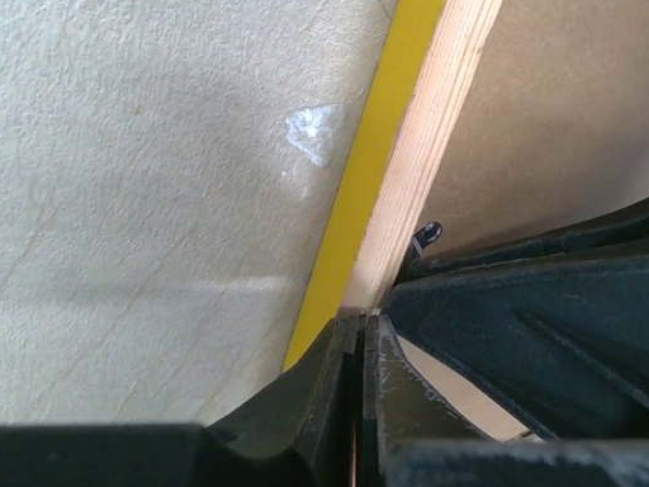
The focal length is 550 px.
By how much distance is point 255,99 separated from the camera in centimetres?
13.3

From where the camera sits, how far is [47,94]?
0.118 m

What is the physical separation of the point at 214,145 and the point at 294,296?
0.177 feet

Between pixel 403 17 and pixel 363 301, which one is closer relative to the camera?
pixel 403 17

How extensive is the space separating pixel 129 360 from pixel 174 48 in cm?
8.6

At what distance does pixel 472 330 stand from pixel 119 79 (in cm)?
10.1

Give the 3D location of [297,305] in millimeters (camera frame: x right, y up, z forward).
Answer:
(-8, -19, 169)

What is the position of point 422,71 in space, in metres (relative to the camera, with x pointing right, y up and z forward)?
(0.023, 0.040, 0.124)

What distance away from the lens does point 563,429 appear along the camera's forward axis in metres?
0.132

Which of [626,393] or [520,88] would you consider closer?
[626,393]

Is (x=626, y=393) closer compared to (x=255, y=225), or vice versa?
(x=626, y=393)

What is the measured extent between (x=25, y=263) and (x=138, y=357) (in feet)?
0.132

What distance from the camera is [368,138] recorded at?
0.141m

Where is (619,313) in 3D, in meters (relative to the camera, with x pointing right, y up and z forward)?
(0.071, -0.017, 0.124)

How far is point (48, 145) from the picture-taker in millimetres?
123

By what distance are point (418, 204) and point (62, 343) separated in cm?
9.8

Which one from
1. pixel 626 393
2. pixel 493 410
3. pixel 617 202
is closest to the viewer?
pixel 626 393

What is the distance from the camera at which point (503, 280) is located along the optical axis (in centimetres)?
13.2

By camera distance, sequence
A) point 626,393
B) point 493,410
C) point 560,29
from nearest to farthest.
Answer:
point 626,393, point 560,29, point 493,410

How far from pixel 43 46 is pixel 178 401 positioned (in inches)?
4.15

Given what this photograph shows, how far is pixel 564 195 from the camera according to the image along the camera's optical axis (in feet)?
0.590

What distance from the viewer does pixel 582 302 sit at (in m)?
0.126

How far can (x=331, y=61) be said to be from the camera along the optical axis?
0.440 ft
